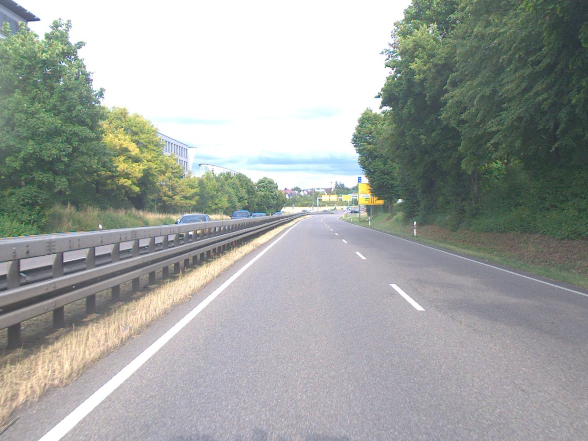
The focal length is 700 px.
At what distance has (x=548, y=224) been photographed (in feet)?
96.0

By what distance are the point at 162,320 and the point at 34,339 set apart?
2.07 m

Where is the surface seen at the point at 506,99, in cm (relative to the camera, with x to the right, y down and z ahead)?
(981, -531, 3189)

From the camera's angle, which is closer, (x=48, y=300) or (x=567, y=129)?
(x=48, y=300)

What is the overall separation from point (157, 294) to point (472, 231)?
3257 cm

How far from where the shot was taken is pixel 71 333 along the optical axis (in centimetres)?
847

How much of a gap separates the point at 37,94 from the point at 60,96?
1476 millimetres

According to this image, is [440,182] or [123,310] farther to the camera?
[440,182]

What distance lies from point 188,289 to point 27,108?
29810 mm

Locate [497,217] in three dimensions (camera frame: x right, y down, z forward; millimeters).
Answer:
(11208, -168, 38146)

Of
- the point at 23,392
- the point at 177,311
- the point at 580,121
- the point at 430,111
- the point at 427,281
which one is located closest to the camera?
the point at 23,392

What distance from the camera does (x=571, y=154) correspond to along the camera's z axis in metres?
29.3

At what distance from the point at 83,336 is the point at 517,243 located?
26171 millimetres

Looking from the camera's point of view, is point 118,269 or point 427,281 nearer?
point 118,269

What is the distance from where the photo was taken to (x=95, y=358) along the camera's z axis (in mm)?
7184

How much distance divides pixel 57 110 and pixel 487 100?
24.4m

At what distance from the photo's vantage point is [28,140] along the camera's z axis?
1641 inches

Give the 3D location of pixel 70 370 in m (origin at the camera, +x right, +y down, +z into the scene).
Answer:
(-2.06, 1.32, 6.57)

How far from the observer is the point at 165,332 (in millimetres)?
8870

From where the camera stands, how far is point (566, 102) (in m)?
24.9

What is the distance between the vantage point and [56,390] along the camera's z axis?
6.06 meters

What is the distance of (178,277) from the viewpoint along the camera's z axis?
15843 millimetres

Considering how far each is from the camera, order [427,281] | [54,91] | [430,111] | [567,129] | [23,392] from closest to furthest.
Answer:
[23,392]
[427,281]
[567,129]
[54,91]
[430,111]
